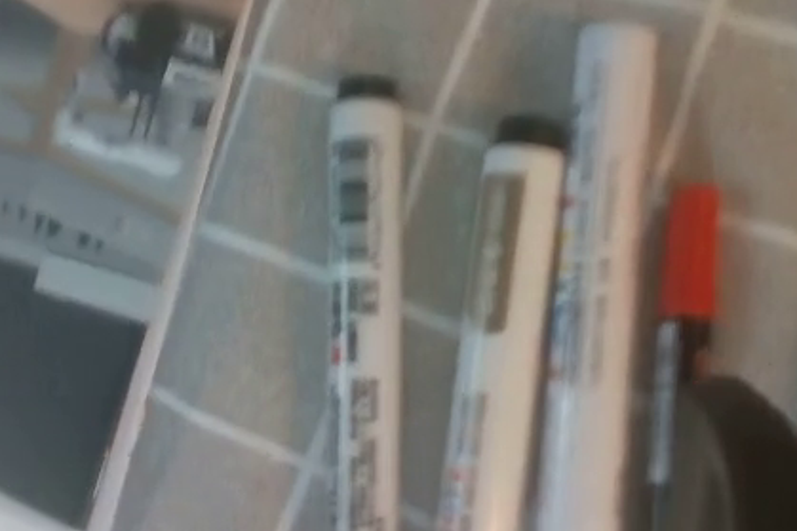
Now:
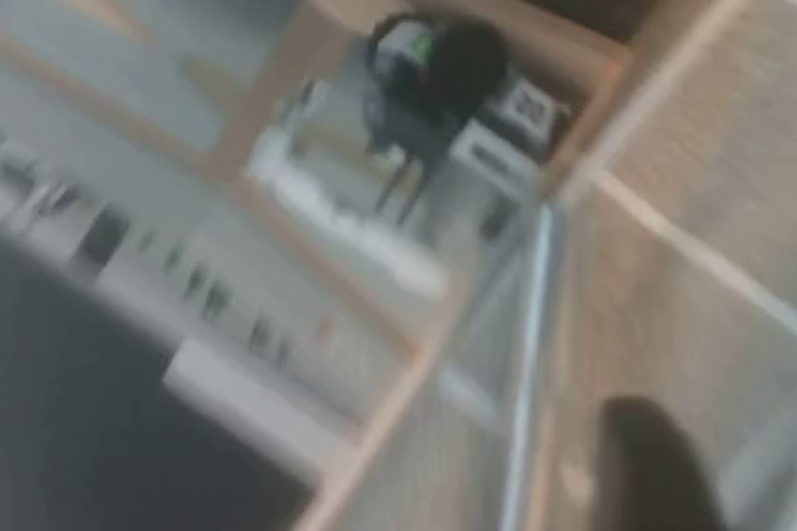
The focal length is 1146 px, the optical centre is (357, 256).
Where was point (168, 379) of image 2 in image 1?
[36, 290]
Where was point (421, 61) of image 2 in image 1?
[132, 36]
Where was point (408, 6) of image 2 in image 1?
[117, 7]
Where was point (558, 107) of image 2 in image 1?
[217, 32]
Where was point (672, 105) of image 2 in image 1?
[283, 9]
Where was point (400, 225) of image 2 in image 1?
[145, 139]
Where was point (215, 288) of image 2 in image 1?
[51, 221]
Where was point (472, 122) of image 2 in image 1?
[171, 60]
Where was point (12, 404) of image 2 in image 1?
out of view
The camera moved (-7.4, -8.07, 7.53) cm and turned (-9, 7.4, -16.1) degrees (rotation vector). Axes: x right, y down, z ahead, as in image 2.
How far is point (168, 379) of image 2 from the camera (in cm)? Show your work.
Same point in image 1: (36, 290)
Lens distortion: small
Corrected for the turn = (36, 290) rotated by (9, -7.4, 16.1) degrees = (-105, -9)
Disparity in y = -9 − 379 = -388 px
Pixels from centre = -9 − 256 = -265 px
Depth = (focal length × move down − pixels from centre × move ahead) / disparity = (1146 × (-8.07) − (-265) × 7.53) / (-388) = (-9248.22 − (-1995.45)) / (-388) = -7252.77 / (-388) = 18.7 cm
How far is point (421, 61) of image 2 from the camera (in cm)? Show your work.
Same point in image 1: (132, 36)
Lens distortion: small
Corrected for the turn = (132, 36) rotated by (9, -7.4, 16.1) degrees = (63, -248)
Disparity in x = 63 − 421 = -358 px
Pixels from centre = 63 − 357 = -294 px
Depth = (focal length × move right − pixels from centre × move ahead) / disparity = (1146 × (-7.4) − (-294) × 7.53) / (-358) = (-8480.4 − (-2213.82)) / (-358) = -6266.58 / (-358) = 17.5 cm
